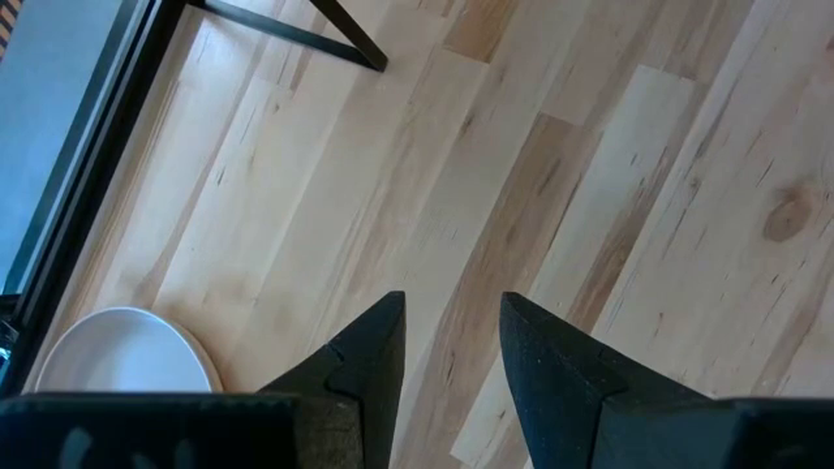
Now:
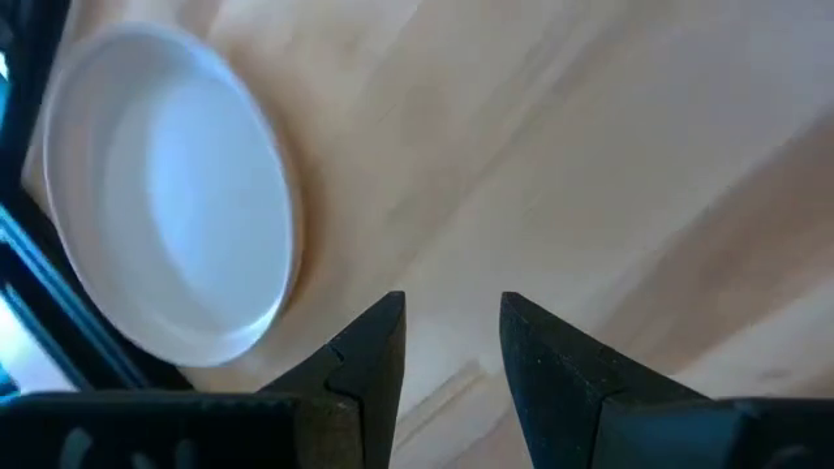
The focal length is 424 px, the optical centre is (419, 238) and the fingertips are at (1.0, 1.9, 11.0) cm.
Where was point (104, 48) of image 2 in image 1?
[83, 327]
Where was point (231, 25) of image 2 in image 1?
[167, 296]
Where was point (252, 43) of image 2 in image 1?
[181, 302]
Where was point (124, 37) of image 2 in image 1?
[98, 317]
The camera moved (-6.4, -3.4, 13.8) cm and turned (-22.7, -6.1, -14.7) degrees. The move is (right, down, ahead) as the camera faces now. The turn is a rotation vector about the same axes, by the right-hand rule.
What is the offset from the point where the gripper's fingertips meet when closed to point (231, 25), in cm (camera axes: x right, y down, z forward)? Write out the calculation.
Same point in image 1: (167, 296)
Lens distortion: small
Without the rotation = (167, 296) rotated by (22.7, 6.1, 14.7) degrees = (228, 67)
Parallax in y = 67 - 25 = 42 px
Pixels from centre = 67 - 238 = -171 px
Depth = (focal length · move down - pixels from centre · move ahead) / parallax = (424 · (-3.4) - (-171) · 13.8) / 42 = (-1441.6 - (-2359.8)) / 42 = 918.2 / 42 = 21.9 cm
Right of the camera ≈ -9.9 cm
Down from the camera ≈ -11.1 cm
From the fingertips = (right, down, depth) - fingertips = (-9.9, -11.1, 21.9) - (1.0, 1.9, 11.0) = (-10.9, -13.0, 10.9) cm
Between the fingers? no
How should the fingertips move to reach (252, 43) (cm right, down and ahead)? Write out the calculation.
Same point in image 1: (181, 302)
Lens distortion: small, but the parallax is too slight for a reliable depth
Estimated depth ≈ 21.0 cm
Right of the camera ≈ -8.4 cm
Down from the camera ≈ -9.8 cm
From the fingertips = (right, down, depth) - fingertips = (-8.4, -9.8, 21.0) - (1.0, 1.9, 11.0) = (-9.4, -11.7, 10.0) cm
Between the fingers? no
